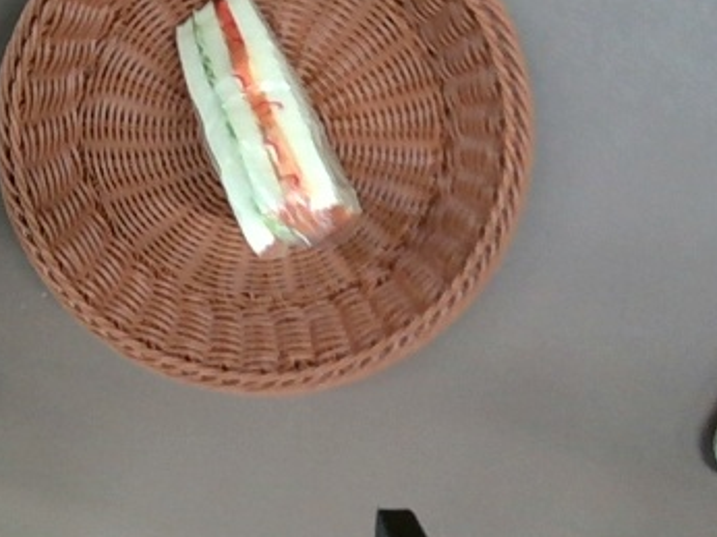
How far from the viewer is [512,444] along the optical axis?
1.895 ft

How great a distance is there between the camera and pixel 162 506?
1.871 feet

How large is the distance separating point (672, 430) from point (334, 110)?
32.5 centimetres

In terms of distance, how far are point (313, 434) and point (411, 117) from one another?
22.8cm

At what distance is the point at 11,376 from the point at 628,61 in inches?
17.40

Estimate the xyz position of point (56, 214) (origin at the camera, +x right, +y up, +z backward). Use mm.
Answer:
(-175, 31, -449)

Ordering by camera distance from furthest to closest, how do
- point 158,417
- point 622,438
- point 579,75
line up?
point 622,438 → point 158,417 → point 579,75

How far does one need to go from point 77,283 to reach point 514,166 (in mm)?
256

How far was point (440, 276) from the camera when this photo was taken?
480mm

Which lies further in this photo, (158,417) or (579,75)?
(158,417)

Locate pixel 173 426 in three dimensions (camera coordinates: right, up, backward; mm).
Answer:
(-128, -108, -549)

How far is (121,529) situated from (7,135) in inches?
12.01

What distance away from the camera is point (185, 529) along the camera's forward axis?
57.9cm

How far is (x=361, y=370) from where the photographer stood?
485mm

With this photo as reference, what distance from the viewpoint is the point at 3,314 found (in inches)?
20.03

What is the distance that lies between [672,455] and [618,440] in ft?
0.13

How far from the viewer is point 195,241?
48.9 cm

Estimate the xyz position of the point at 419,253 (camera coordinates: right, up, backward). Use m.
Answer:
(0.036, 0.009, -0.494)

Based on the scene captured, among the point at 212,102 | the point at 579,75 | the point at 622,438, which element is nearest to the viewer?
the point at 212,102

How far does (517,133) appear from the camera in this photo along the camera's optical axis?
44.2 cm

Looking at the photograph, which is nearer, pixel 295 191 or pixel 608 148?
pixel 295 191

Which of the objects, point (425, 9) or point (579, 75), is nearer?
point (425, 9)

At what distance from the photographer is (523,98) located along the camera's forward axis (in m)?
0.43
